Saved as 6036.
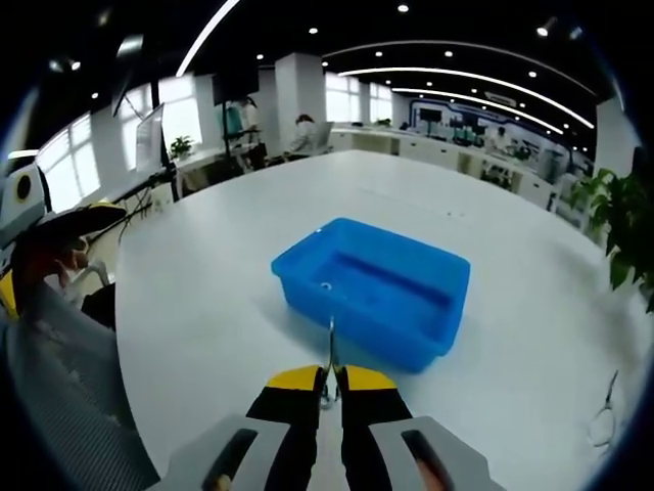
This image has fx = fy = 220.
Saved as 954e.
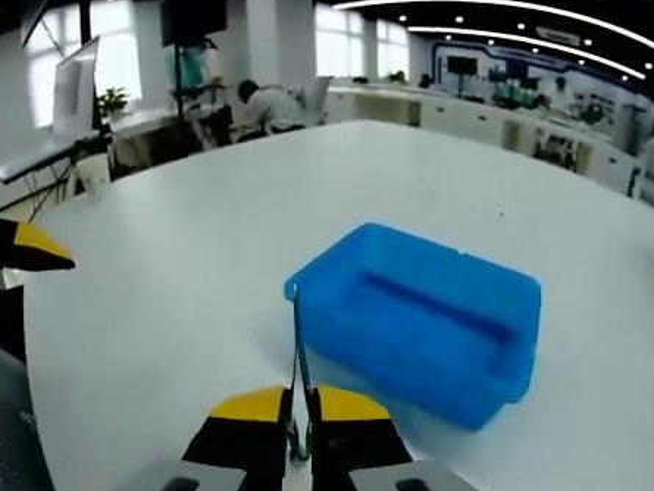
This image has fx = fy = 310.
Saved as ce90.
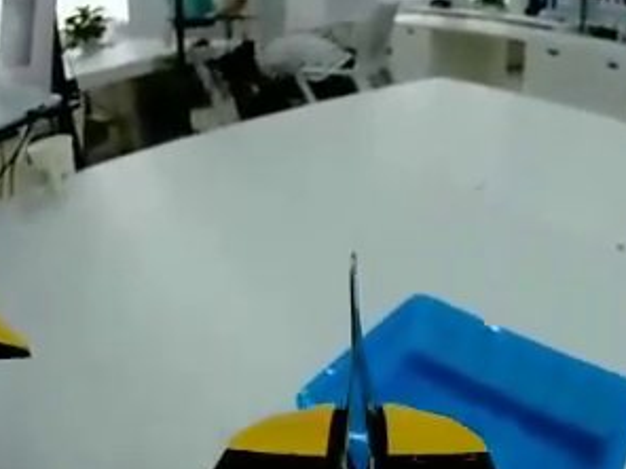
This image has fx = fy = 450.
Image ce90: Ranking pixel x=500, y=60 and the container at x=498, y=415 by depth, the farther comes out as pixel x=500, y=60.
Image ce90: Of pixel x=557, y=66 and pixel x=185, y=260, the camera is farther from pixel x=557, y=66.
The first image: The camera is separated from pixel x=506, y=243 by 31.5 centimeters.
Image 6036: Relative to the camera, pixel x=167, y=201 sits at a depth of 46.4 centimeters.
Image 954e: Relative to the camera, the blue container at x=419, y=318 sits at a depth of 24.9 centimeters.
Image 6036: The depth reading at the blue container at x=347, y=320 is 16.9 centimeters.
